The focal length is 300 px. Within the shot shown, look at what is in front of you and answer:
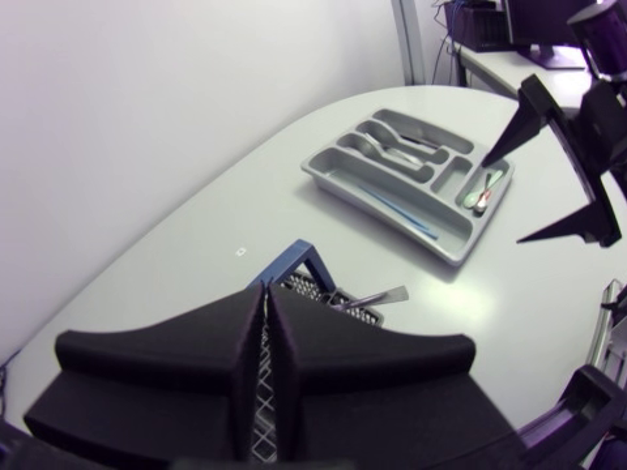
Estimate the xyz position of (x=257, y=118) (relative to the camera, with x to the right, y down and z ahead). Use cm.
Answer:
(-14.7, -32.3, 76.2)

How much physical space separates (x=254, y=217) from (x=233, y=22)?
0.492 meters

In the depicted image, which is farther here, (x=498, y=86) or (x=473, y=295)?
(x=498, y=86)

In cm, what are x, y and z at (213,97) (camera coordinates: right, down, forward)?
(-23.7, -33.8, 63.8)

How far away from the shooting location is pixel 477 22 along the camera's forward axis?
0.840 m

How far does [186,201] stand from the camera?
0.713 metres

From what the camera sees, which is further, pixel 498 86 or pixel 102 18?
pixel 498 86

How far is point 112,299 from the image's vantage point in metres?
0.531

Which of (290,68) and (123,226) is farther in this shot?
(290,68)

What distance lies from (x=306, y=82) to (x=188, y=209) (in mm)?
523

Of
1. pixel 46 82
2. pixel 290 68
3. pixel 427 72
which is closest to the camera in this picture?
pixel 46 82

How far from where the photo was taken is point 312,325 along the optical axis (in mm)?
61

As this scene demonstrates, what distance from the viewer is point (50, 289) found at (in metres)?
0.508

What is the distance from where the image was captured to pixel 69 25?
1.030ft

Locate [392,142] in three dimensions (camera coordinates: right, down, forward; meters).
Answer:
(0.183, -0.202, 0.630)

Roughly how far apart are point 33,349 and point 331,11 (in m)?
1.340

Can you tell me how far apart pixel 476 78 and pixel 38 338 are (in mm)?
2038

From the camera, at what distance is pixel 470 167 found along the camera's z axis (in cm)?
50.6

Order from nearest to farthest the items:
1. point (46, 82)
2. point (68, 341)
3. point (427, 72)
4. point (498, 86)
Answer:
point (68, 341) → point (46, 82) → point (498, 86) → point (427, 72)

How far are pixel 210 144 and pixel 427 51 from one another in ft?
3.669

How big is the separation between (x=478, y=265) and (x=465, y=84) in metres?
1.249

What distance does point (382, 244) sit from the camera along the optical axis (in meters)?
0.489

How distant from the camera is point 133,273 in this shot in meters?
0.571
